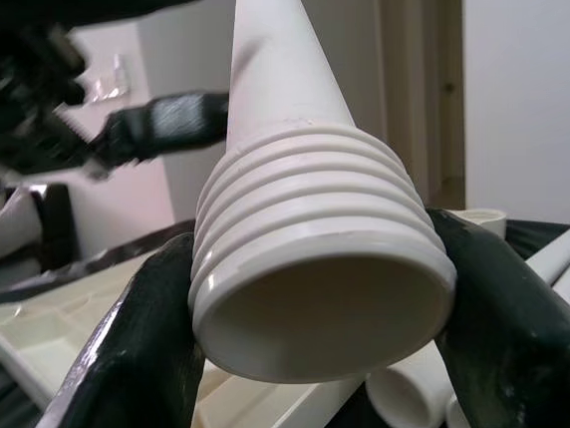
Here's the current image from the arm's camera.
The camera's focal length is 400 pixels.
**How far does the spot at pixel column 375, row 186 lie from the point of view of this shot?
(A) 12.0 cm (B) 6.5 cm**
(B)

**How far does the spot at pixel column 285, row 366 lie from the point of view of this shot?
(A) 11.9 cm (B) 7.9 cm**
(B)

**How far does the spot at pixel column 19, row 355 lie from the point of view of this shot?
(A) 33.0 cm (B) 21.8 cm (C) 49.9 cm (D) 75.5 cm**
(A)

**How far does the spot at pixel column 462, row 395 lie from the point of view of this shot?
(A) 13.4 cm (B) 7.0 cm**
(B)

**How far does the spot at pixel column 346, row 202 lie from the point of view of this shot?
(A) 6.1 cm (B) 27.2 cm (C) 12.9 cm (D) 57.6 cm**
(A)

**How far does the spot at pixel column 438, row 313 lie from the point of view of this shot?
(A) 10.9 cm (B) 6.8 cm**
(B)

